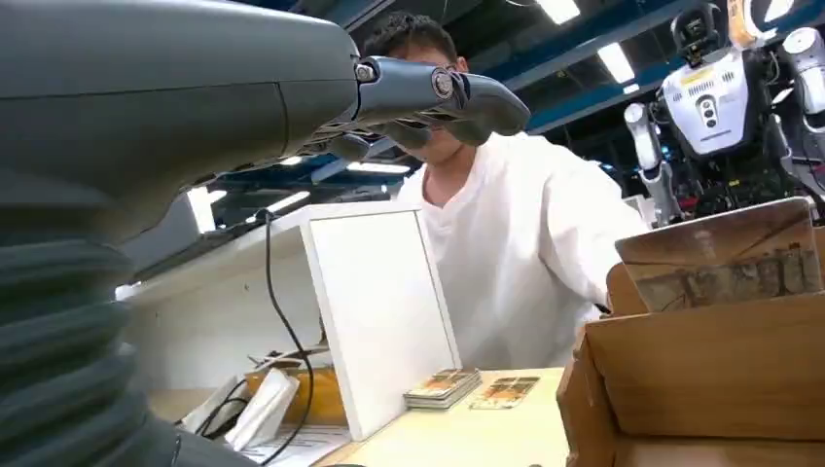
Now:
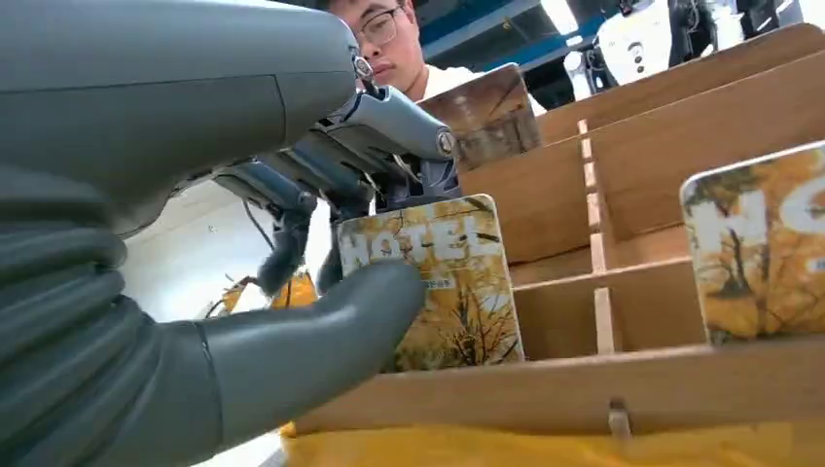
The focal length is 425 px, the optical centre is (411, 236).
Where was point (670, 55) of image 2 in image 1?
[747, 111]
